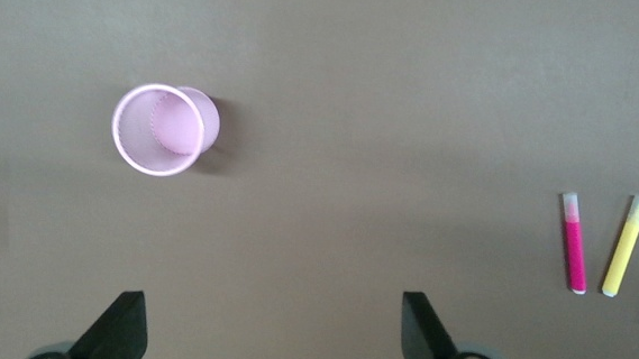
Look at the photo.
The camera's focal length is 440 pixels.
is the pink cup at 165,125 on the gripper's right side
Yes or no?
no
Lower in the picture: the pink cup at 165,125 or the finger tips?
the finger tips
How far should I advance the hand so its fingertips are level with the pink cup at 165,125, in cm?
35.9 centimeters
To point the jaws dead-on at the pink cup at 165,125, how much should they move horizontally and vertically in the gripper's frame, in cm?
left: 15.2 centimeters, up: 6.7 centimeters
